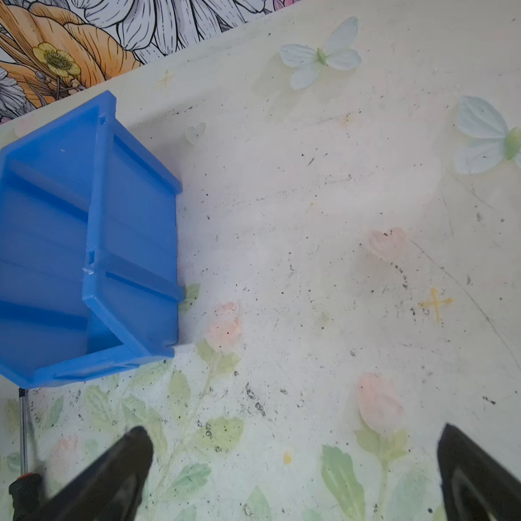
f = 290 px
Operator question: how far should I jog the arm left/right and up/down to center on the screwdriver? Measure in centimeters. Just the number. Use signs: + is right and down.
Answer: [-27.3, 23.1]
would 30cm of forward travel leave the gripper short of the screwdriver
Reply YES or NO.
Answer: NO
